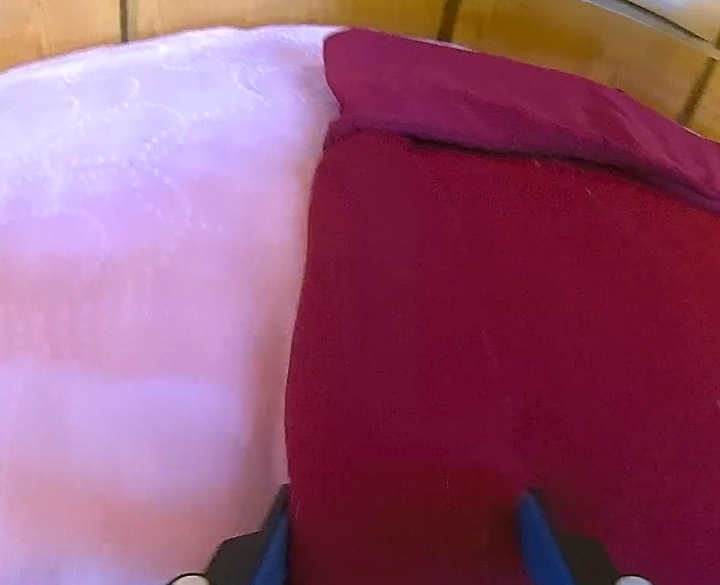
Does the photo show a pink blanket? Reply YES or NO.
YES
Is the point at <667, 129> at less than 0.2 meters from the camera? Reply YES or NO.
NO
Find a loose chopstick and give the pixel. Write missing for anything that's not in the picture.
missing
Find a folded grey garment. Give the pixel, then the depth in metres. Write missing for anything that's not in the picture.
missing
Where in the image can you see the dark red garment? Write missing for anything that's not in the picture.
<529, 360>
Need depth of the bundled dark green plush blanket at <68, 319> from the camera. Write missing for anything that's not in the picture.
missing
